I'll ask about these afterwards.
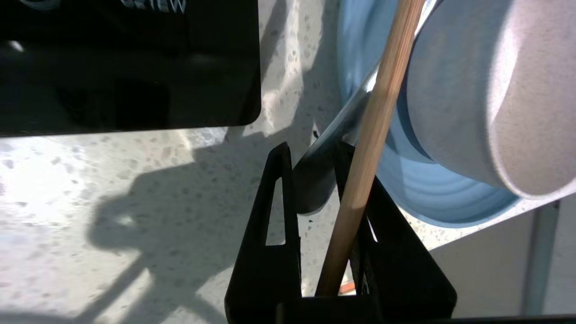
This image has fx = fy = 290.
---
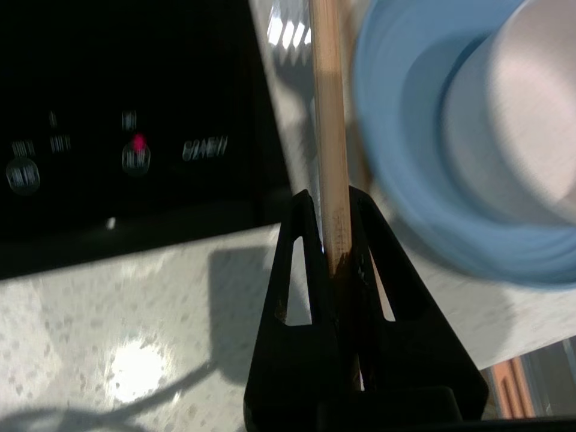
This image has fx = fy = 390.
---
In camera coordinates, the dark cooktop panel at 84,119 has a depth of 21 cm.
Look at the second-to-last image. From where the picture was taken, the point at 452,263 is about 60 cm away.
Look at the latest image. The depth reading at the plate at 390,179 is 20 cm.
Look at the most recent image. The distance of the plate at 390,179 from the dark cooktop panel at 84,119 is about 17 cm.
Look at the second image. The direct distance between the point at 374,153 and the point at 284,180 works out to 5 cm.
